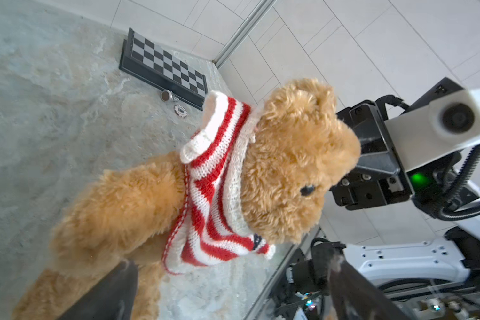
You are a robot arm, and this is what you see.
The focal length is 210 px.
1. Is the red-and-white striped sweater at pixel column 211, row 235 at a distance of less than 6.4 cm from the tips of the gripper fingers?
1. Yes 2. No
1.
